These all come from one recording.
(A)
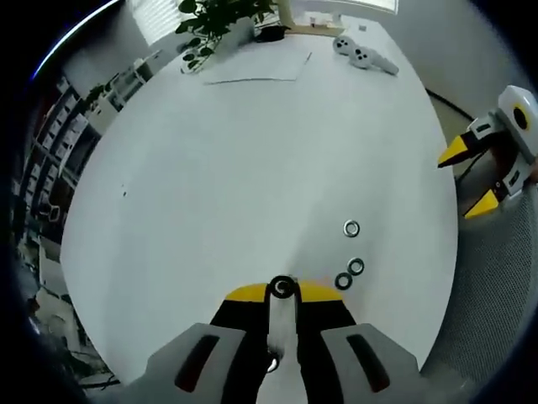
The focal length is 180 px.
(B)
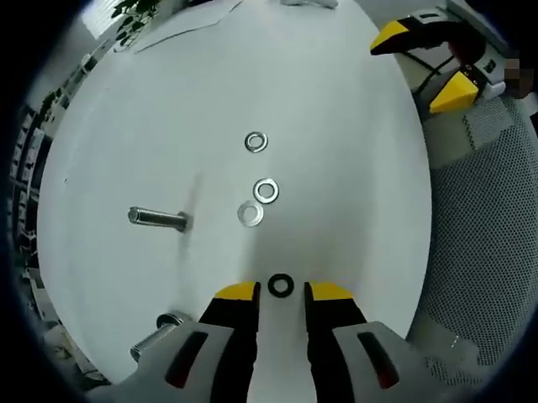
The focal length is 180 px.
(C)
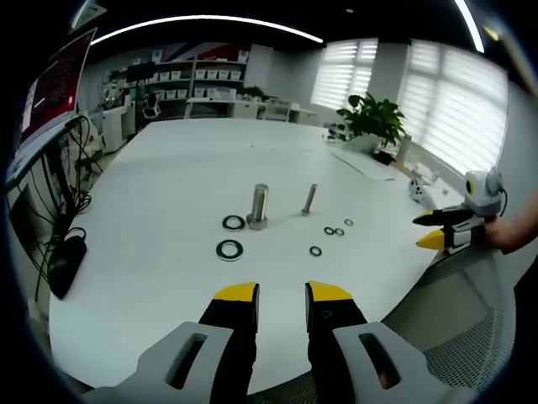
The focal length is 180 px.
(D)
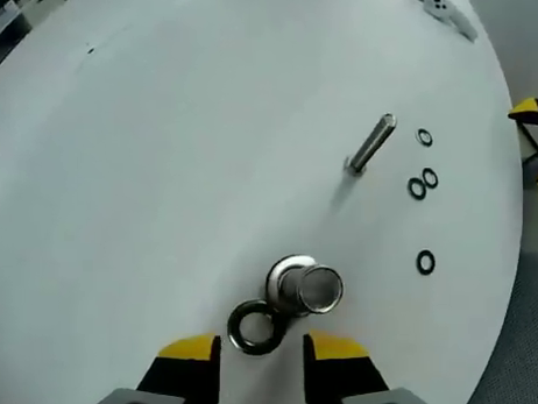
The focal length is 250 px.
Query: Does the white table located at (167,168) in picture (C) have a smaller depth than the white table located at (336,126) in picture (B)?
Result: Nope.
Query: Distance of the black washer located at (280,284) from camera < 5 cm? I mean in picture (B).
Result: Nope.
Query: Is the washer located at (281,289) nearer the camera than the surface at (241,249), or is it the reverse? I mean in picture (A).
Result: The washer located at (281,289).
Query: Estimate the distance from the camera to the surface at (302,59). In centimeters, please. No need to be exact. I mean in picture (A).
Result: 35 cm.
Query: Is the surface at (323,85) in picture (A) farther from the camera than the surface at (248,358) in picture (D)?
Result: Yep.
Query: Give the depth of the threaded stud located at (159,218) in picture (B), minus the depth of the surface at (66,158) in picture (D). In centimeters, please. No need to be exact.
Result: -8 cm.
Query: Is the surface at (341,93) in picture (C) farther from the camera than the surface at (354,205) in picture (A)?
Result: Yep.
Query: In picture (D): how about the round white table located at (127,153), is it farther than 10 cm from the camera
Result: Yep.
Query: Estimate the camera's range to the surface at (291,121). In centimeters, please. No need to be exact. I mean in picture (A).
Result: 26 cm.
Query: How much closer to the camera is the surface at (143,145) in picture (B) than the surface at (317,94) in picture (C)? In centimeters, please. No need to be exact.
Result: 329 cm.
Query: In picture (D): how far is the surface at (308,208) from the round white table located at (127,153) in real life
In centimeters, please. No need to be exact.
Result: 15 cm.
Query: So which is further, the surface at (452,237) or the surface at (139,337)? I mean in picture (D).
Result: The surface at (452,237).
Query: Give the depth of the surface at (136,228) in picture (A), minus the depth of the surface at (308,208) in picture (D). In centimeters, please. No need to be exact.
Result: 7 cm.
